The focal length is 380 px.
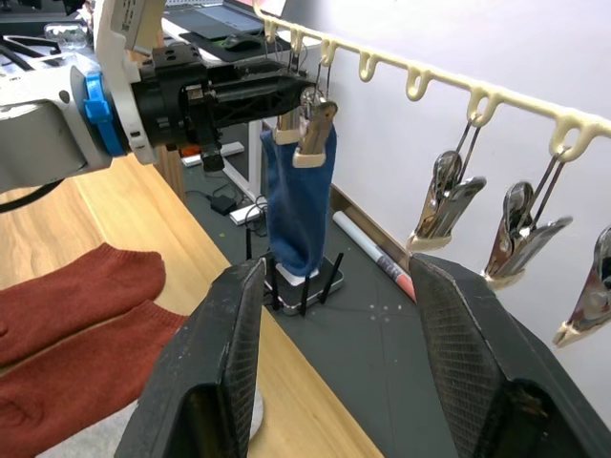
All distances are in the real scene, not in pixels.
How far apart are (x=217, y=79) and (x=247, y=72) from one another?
0.02 m

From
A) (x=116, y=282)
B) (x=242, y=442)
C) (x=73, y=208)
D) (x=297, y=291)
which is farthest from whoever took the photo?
(x=297, y=291)

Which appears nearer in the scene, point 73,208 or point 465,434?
point 465,434

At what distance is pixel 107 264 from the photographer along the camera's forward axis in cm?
38.4

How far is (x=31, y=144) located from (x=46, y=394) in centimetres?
20.1

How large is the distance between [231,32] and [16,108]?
1.11 meters

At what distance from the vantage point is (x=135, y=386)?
0.971 feet

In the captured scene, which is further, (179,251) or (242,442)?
(179,251)

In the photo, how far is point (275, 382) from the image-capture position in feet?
1.03

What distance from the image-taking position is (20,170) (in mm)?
205

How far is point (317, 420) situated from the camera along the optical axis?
29.6 centimetres

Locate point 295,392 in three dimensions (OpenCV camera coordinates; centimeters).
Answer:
(-0.9, 14.0, 31.0)

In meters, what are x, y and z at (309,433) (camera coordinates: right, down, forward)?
(0.003, 0.162, 0.288)

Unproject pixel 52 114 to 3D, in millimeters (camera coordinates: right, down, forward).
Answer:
(-139, -62, 199)

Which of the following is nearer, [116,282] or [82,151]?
[82,151]

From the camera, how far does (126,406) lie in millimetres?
286

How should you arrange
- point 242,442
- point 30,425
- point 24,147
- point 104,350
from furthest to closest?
point 104,350 → point 30,425 → point 24,147 → point 242,442

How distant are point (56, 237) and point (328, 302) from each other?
82.7 centimetres

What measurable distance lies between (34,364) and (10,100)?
21.7 centimetres

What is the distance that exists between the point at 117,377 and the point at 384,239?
108.0cm

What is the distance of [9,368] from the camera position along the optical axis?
0.991 feet

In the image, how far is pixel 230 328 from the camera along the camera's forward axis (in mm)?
68

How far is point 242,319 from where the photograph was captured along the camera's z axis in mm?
72
